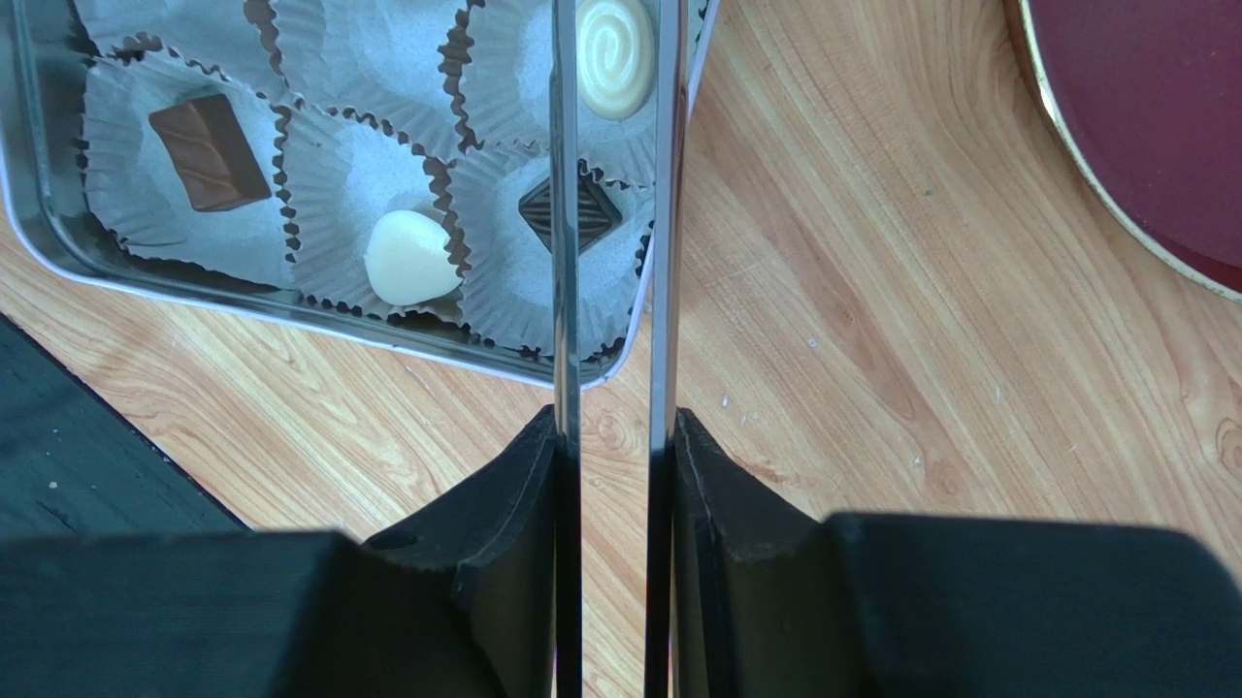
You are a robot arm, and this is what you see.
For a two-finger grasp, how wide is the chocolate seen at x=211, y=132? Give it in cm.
2.4

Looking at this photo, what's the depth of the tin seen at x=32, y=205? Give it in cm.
18.1

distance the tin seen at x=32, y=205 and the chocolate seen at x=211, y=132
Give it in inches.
2.0

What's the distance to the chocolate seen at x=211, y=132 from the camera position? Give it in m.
0.200

